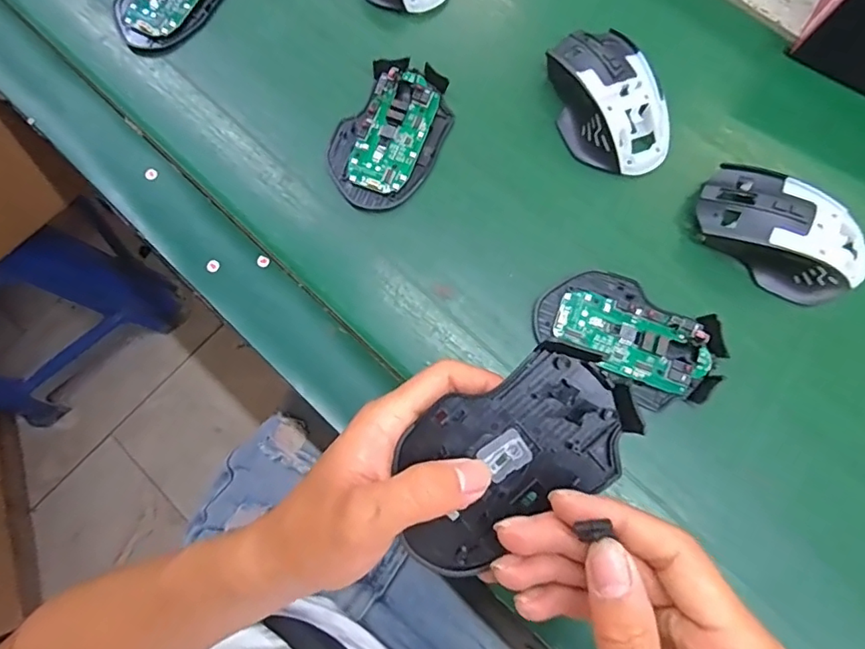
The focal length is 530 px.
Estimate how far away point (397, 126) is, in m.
0.377
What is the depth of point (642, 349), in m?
0.334
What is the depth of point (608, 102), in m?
0.365
